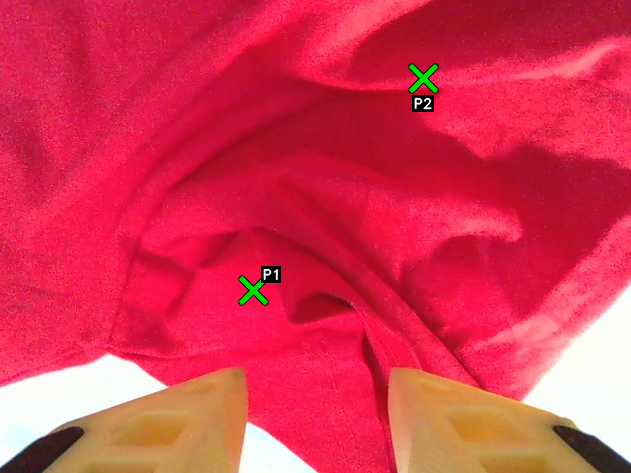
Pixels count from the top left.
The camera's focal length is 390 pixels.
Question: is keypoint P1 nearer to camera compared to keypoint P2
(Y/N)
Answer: N

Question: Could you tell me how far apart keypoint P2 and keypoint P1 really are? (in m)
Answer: 0.081 m

